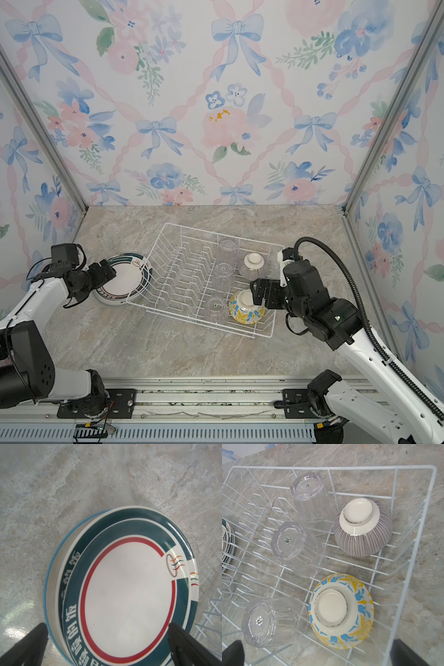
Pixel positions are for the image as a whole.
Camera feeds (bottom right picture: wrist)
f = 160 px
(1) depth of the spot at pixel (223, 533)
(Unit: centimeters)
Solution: 45.2 cm.
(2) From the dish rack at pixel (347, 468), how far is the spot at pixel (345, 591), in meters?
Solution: Approximately 0.195 m.
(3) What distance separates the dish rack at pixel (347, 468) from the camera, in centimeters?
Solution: 27.6 cm or so.
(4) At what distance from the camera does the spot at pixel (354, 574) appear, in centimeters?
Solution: Somewhere near 32.3 cm.
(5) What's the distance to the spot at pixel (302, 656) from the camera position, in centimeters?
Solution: It's 29.7 cm away.
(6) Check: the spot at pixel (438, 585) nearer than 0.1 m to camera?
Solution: no
